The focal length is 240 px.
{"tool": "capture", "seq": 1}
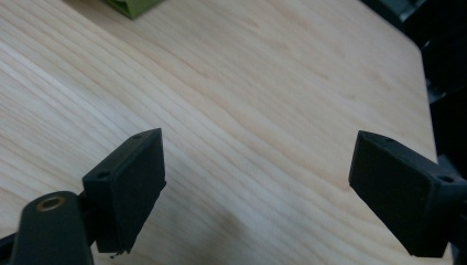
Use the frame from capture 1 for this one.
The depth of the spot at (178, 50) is 7 in.
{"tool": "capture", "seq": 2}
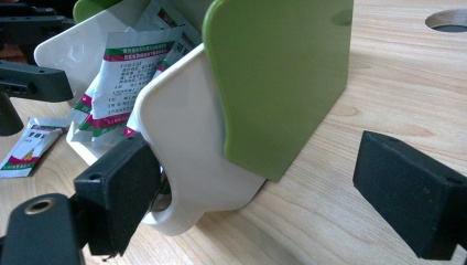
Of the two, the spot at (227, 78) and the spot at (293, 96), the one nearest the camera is the spot at (227, 78).
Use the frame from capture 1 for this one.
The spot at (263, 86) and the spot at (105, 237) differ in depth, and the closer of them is the spot at (105, 237).
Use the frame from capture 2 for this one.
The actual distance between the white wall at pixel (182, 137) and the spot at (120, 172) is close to 1 in.
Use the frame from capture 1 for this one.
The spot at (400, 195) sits 3 in from the camera.
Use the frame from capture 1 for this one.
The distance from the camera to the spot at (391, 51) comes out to 13 in.
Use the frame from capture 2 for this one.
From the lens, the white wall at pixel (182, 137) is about 3 in away.
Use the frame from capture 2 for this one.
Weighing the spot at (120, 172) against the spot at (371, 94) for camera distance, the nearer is the spot at (120, 172).
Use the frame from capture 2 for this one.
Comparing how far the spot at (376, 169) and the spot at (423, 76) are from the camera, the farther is the spot at (423, 76).
